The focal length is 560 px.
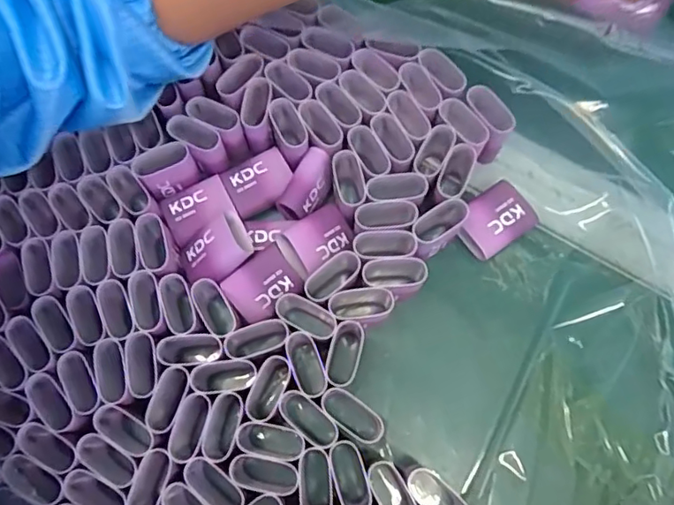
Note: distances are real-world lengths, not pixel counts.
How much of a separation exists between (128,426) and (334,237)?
160mm

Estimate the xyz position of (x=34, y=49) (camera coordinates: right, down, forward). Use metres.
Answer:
(-0.138, -0.093, 0.250)

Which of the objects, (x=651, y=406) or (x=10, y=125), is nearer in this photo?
(x=10, y=125)

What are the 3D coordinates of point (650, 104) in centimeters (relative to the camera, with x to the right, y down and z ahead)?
(17.6, -8.3, 32.4)

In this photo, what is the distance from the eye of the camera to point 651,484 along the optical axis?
309 mm

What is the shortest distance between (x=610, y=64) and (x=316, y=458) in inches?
10.78

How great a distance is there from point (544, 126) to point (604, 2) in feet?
0.26

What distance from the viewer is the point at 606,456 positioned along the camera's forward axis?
309 millimetres

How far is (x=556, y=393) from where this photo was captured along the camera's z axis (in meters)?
0.31

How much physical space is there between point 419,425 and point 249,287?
5.00 inches

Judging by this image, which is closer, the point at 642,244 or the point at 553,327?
the point at 553,327

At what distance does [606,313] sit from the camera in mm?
321

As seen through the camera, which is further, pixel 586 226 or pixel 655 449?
pixel 586 226

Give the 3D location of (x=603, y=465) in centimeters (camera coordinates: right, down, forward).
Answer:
(14.3, 11.5, 30.7)

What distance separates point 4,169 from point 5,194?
0.099 ft

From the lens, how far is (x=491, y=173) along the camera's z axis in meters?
0.37

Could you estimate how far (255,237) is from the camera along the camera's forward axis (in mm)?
336

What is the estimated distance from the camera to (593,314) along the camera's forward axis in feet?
1.05

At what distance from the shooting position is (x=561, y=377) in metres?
0.31

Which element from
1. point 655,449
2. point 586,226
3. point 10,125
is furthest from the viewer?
point 586,226

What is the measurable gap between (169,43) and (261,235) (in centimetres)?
11.9

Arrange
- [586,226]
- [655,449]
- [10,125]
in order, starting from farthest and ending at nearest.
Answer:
[586,226], [655,449], [10,125]

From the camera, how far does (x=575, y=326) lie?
0.32m
